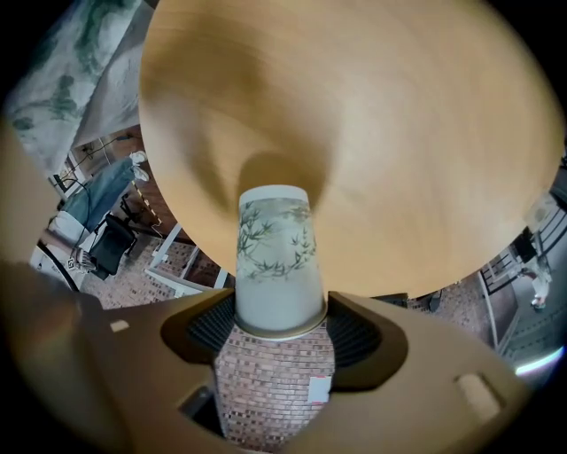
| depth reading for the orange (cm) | No orange visible. |
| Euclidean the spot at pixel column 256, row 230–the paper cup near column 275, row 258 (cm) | 2.0 |
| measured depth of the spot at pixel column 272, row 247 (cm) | 7.6 |
